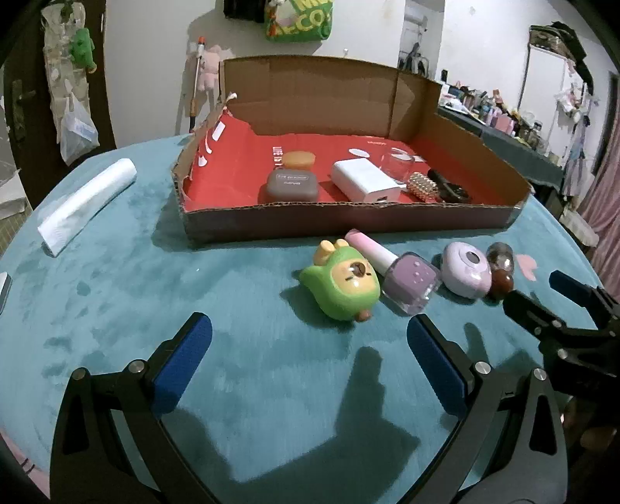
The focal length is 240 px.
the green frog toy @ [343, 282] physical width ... 46 mm.
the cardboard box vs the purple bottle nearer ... The purple bottle.
